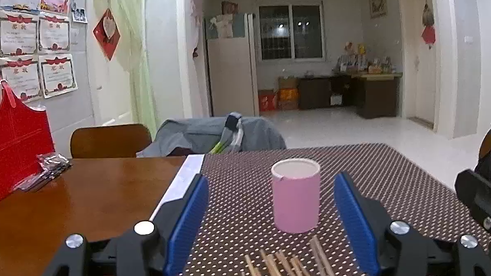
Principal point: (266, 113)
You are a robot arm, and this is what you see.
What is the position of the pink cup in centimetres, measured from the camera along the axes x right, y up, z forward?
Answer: [3.2, -9.7, 36.3]
